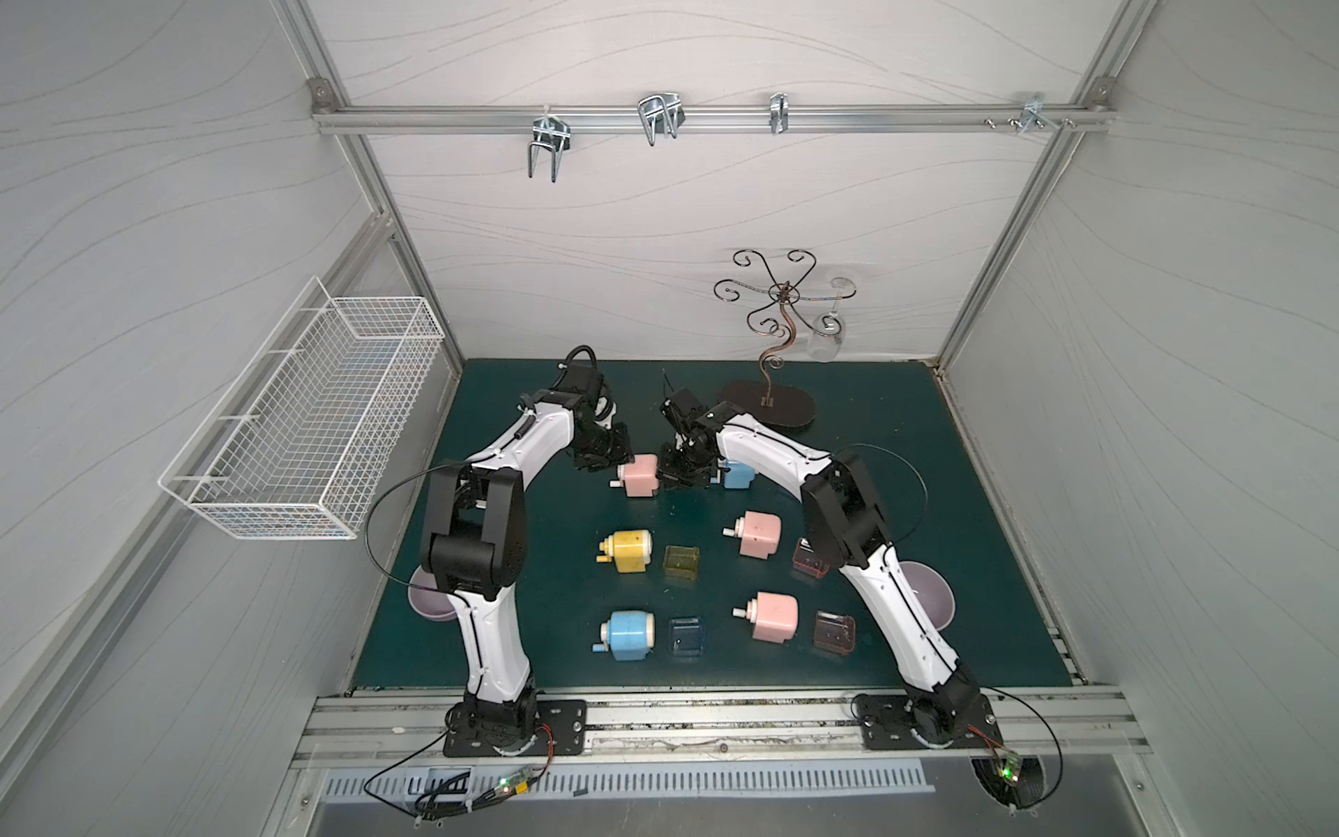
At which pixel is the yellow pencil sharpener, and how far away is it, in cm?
(630, 551), 85.6 cm
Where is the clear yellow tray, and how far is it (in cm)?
(682, 563), 91.6 cm
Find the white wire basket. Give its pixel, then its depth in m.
(356, 374), 0.779 m
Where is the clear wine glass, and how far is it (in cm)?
(823, 344), 102.8 cm
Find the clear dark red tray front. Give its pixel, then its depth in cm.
(835, 633), 83.4 cm
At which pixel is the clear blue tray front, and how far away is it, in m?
(687, 639), 0.835 m
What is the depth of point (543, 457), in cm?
62.9
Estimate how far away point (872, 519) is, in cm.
65.3
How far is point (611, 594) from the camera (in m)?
0.894
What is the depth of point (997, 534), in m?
0.968
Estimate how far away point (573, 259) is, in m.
1.056
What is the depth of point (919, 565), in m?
0.855
